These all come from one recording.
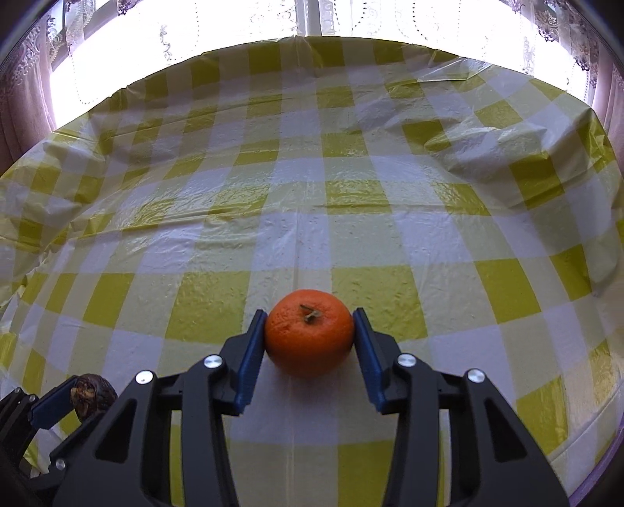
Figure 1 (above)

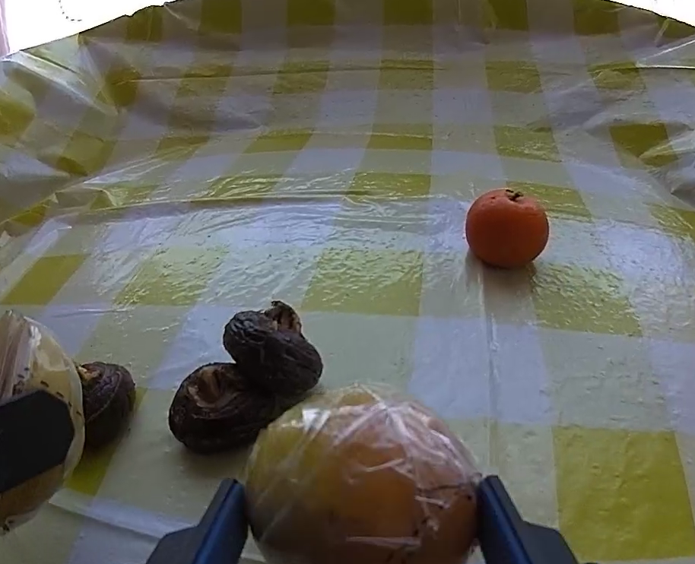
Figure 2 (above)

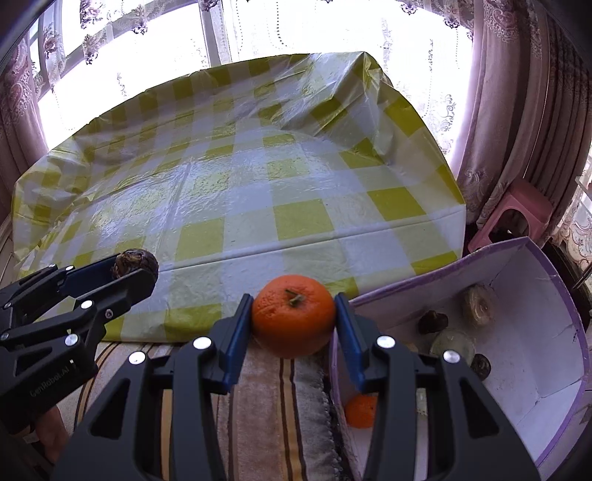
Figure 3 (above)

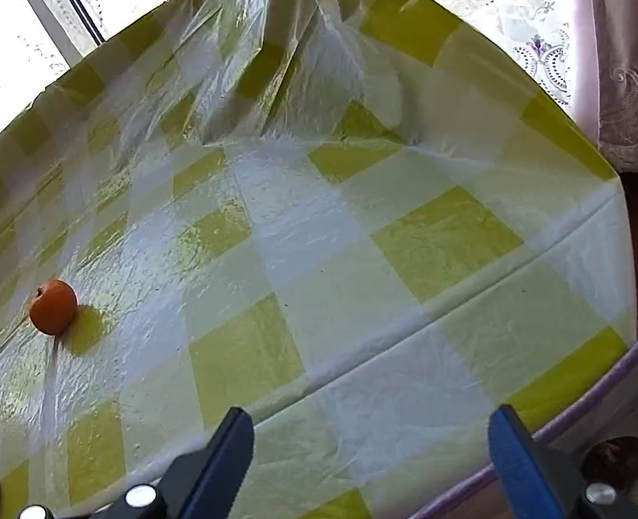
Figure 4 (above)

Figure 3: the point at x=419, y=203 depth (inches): 9.6
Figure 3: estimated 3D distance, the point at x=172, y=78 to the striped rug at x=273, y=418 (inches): 30.6
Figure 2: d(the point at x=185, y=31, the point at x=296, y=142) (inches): 10.8
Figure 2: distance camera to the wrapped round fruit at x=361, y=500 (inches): 3.7
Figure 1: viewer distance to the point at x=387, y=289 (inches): 5.9
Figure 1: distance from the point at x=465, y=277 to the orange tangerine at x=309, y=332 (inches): 5.0
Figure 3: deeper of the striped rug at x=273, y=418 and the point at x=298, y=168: point at x=298, y=168
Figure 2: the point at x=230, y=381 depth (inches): 6.4
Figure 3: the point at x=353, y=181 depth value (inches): 11.1
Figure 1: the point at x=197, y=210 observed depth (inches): 8.8
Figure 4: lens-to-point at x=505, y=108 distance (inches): 7.4
